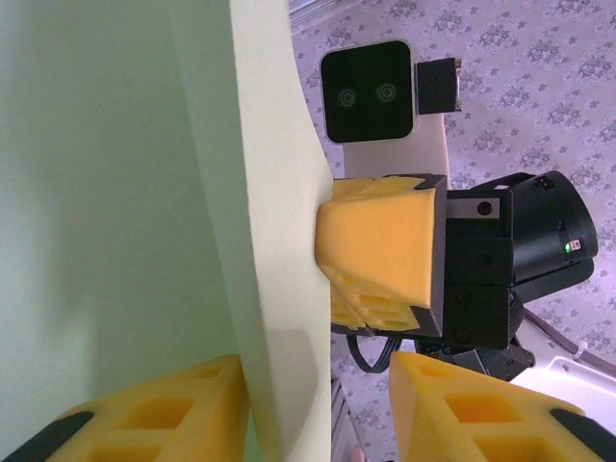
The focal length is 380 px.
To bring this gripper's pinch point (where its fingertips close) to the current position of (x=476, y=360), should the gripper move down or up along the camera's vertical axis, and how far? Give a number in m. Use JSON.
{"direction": "down", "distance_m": 0.049}

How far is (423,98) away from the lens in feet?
0.545

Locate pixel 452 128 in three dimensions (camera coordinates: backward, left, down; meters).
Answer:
(-0.678, -0.253, -0.186)

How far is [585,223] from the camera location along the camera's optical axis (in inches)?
8.08

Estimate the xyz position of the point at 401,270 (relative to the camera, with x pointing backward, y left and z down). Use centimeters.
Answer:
(-10.1, -2.4, 1.0)

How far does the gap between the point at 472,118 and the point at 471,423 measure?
69.6 centimetres

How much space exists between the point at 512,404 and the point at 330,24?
786 mm

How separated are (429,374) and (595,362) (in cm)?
31.4

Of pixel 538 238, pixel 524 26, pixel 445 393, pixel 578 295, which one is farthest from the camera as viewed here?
pixel 524 26

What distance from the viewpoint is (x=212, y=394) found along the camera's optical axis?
0.228ft

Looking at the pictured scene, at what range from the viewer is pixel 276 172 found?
7.8 centimetres

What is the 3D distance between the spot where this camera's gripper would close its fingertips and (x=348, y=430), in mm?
737

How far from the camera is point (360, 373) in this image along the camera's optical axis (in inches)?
30.07

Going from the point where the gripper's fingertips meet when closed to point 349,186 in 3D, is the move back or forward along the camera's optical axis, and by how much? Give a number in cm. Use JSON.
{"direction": "forward", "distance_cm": 3.4}

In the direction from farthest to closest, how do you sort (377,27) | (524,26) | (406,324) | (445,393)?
(377,27) → (524,26) → (406,324) → (445,393)

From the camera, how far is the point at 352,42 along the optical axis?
0.719 metres

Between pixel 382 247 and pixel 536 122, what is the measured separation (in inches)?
25.20

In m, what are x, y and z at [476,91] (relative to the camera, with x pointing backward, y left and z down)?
(-0.659, -0.288, -0.245)

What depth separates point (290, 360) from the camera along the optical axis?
84 mm

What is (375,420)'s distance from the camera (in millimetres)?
763

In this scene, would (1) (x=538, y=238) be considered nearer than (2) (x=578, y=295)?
Yes

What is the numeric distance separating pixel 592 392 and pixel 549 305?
0.324m

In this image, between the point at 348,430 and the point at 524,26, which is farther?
the point at 348,430

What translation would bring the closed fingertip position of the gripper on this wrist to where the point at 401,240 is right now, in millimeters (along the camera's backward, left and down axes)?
(-8, -23, -33)

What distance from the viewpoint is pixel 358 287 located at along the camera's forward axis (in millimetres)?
103
